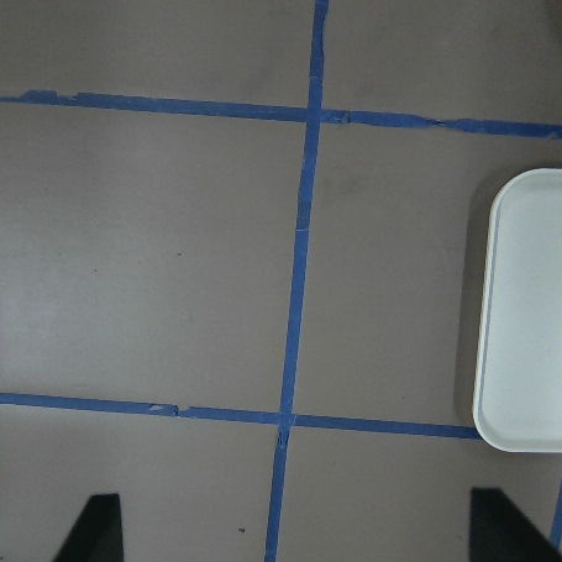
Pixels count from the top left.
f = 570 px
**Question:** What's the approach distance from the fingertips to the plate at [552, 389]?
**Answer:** Close to 293 mm.

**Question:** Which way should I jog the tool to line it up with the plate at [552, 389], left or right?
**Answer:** I'd say right.

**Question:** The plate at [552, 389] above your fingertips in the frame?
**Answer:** Yes.

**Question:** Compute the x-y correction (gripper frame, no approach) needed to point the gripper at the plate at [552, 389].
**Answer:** Move the gripper 228 mm right and 49 mm down.

